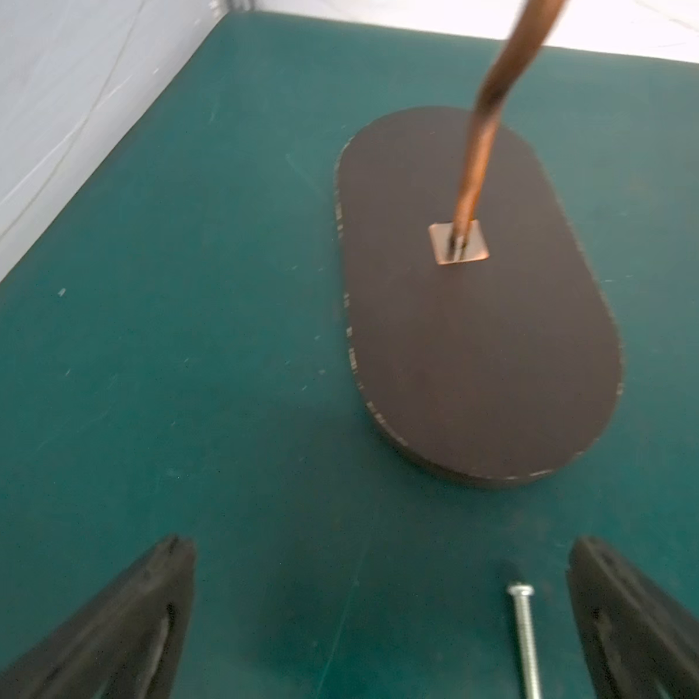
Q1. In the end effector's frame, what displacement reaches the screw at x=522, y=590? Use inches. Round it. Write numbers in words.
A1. Right by two inches, down by two inches, forward by one inch.

